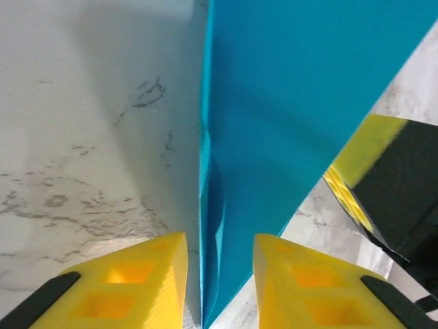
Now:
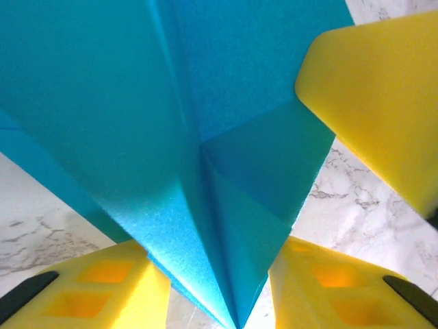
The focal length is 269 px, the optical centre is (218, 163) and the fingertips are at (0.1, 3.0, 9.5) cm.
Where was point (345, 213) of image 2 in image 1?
[307, 229]
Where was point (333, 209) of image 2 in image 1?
[301, 224]
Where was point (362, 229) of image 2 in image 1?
[314, 243]
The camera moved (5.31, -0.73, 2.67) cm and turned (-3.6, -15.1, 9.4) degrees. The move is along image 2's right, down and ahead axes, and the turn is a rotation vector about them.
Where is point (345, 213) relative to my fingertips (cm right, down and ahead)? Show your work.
In image 1: (307, 229)
Lens distortion: small
Corrected for the turn = (307, 229) rotated by (3.6, 15.1, -9.4) degrees = (403, 196)
Shift in x = 403 - 345 = 58 px
Pixels from centre = 403 - 218 = 185 px
Depth = (focal length × move right - pixels from centre × move ahead) / shift = (269 × 5.31 - 185 × 2.67) / 58 = (1428.39 - 493.95) / 58 = 934.44 / 58 = 16.1 cm
Right of the camera = (x - centre x) × depth / focal length = (345 - 218) × 16.1 / 269 = 7.6 cm
Down from the camera = (y - centre y) × depth / focal length = (213 - 163) × 16.1 / 269 = 3.0 cm
From the fingertips = (right, down, depth) - fingertips = (7.6, 3.0, 16.1) - (0.1, 3.0, 9.5) = (7.5, 0.0, 6.6) cm
If I closed now, would that point be between the fingertips? no
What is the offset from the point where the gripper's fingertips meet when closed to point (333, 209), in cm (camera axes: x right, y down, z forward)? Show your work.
In image 1: (301, 224)
Lens distortion: small
Corrected for the turn = (301, 224) rotated by (3.6, 15.1, -9.4) degrees = (395, 191)
Shift in x = 395 - 333 = 62 px
Pixels from centre = 395 - 218 = 177 px
Depth = (focal length × move right - pixels from centre × move ahead) / shift = (269 × 5.31 - 177 × 2.67) / 62 = (1428.39 - 472.59) / 62 = 955.8 / 62 = 15.4 cm
Right of the camera = (x - centre x) × depth / focal length = (333 - 218) × 15.4 / 269 = 6.6 cm
Down from the camera = (y - centre y) × depth / focal length = (209 - 163) × 15.4 / 269 = 2.6 cm
From the fingertips = (right, down, depth) - fingertips = (6.6, 2.6, 15.4) - (0.1, 3.0, 9.5) = (6.5, -0.4, 5.9) cm
If I closed now, would that point be between the fingertips? no
